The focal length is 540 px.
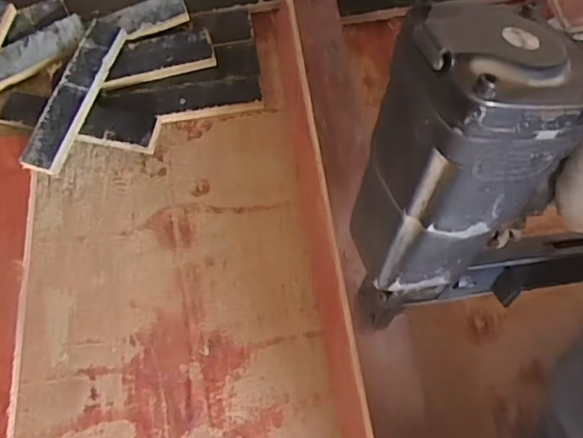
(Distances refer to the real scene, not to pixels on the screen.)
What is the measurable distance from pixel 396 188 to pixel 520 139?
0.064 meters

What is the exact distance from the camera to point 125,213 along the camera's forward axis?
51.0cm

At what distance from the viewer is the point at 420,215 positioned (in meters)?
0.263

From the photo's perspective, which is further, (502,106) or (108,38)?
(108,38)

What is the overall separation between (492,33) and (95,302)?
15.32 inches

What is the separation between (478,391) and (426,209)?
276mm

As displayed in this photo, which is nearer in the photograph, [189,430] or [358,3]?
[189,430]

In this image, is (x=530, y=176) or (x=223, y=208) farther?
(x=223, y=208)

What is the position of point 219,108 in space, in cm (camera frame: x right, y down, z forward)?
(-7.2, -11.1, 54.8)

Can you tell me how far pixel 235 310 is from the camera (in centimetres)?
48.1

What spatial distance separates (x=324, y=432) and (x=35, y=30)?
0.478m

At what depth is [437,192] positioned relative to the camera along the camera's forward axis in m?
0.248

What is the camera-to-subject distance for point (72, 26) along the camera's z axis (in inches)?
21.36

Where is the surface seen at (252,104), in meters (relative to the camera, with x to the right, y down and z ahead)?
(-0.039, -0.116, 0.552)

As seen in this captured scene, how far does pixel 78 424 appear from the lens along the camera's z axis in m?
0.442

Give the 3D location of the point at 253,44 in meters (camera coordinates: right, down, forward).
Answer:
(-0.040, -0.184, 0.575)

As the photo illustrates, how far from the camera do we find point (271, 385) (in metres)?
0.459

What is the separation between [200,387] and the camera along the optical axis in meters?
0.457

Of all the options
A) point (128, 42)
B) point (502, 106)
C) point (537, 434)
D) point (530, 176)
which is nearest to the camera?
point (502, 106)

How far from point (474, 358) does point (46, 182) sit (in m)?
0.428

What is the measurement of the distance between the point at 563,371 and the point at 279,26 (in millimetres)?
426

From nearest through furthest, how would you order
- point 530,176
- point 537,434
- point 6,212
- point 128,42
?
point 530,176 < point 537,434 < point 6,212 < point 128,42

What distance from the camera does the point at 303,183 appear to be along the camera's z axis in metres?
0.528
